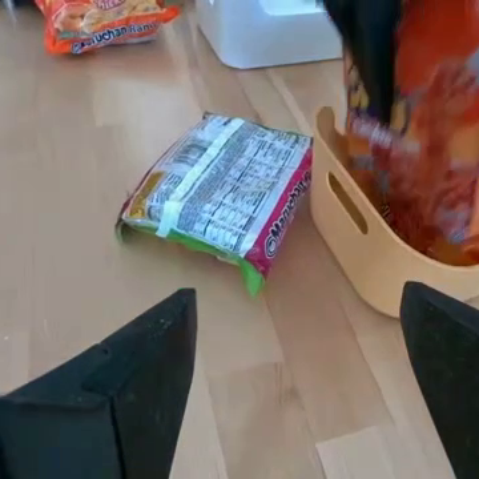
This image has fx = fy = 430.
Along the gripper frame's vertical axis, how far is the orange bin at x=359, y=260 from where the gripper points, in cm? down 4.9 centimetres
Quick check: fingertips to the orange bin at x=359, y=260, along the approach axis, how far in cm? 14.6 centimetres
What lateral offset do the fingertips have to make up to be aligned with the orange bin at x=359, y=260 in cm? right 5.6 centimetres
